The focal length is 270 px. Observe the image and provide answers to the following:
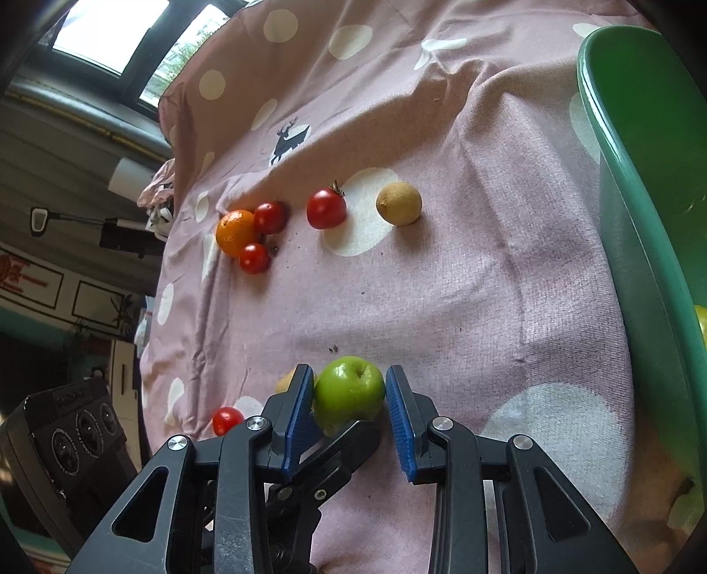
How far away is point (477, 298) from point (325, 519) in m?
0.142

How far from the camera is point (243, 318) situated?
0.738 feet

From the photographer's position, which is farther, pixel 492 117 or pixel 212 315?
pixel 212 315

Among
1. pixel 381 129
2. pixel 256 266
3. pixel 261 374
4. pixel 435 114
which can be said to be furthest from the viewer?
pixel 256 266

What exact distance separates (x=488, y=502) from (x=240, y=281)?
25.4 centimetres

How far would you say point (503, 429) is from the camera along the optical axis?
0.271 ft

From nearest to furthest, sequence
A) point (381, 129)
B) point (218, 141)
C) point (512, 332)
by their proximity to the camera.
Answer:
1. point (512, 332)
2. point (381, 129)
3. point (218, 141)

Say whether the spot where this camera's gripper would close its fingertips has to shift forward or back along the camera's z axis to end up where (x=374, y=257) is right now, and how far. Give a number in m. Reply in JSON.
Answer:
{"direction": "forward", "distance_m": 0.032}

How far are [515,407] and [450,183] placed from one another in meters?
0.117

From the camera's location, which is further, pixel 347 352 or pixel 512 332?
pixel 347 352

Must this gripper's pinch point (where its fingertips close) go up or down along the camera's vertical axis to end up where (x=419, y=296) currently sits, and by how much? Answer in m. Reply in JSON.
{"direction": "up", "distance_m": 0.040}

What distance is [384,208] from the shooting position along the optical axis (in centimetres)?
14.0

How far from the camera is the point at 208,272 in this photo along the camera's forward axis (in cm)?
23.4

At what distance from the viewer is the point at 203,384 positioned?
0.203 m

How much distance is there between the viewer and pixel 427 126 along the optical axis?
149 millimetres

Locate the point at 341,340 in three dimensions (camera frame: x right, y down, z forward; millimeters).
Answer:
(-6, 21, 157)

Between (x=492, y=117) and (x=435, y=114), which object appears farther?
(x=435, y=114)

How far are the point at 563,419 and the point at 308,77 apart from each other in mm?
435

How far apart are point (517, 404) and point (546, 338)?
0.026 m

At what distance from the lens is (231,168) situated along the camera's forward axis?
359 millimetres

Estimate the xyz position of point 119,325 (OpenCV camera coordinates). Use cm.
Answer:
(-188.9, 17.8, 160.0)

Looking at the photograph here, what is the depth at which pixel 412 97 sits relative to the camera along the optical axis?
139mm

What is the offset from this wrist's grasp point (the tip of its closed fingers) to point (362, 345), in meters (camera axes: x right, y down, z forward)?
(0.004, -0.014, 0.018)

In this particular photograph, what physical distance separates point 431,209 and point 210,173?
46.2 cm

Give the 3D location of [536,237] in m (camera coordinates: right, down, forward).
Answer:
(0.072, -0.025, 0.086)

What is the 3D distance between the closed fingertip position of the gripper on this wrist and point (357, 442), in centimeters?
3.4

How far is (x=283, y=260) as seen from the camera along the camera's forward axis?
214 millimetres
